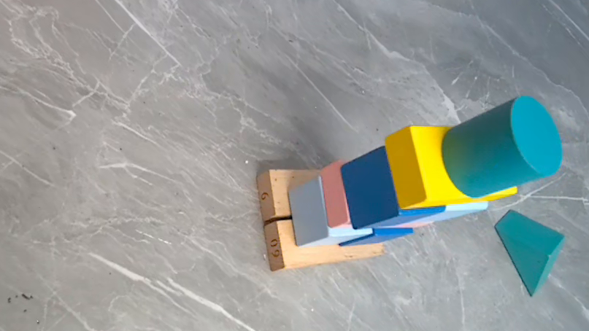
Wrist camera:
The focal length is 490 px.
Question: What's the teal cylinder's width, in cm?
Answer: 3 centimetres.

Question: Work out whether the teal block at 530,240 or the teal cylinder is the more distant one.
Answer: The teal block.

